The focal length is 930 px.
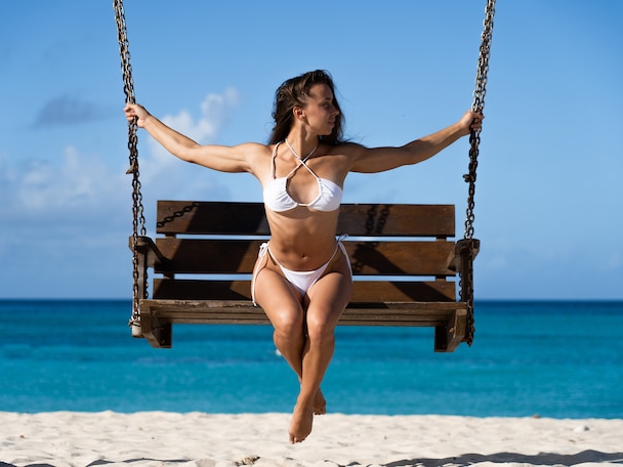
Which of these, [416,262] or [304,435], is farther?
[416,262]

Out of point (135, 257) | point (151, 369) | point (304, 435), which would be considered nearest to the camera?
point (304, 435)

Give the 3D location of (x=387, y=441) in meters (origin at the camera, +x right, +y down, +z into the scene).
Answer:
(0.62, 1.71, 7.64)

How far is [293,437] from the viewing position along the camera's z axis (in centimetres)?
443

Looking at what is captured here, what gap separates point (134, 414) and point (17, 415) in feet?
3.78

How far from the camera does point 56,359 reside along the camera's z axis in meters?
22.9

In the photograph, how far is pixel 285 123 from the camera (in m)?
4.89

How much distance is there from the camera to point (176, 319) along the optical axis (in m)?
5.38

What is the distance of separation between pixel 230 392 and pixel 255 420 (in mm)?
6369

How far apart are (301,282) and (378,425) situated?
454 centimetres

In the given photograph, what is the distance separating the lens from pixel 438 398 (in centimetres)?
1506

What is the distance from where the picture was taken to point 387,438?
7908 mm

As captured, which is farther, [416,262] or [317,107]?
[416,262]

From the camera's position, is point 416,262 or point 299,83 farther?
point 416,262

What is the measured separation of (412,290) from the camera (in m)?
5.95

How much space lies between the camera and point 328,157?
481 cm

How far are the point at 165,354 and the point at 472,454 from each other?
1771 cm

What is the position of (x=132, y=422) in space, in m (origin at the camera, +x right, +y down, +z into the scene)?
(-1.68, 1.78, 8.79)

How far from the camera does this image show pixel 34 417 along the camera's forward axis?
8876 millimetres

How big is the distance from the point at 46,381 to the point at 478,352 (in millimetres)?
11898

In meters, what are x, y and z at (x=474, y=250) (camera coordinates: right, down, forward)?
(0.93, 0.10, 5.29)

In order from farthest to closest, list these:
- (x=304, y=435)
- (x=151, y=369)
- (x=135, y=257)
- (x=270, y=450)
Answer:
(x=151, y=369), (x=270, y=450), (x=135, y=257), (x=304, y=435)

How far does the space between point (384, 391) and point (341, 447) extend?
348 inches
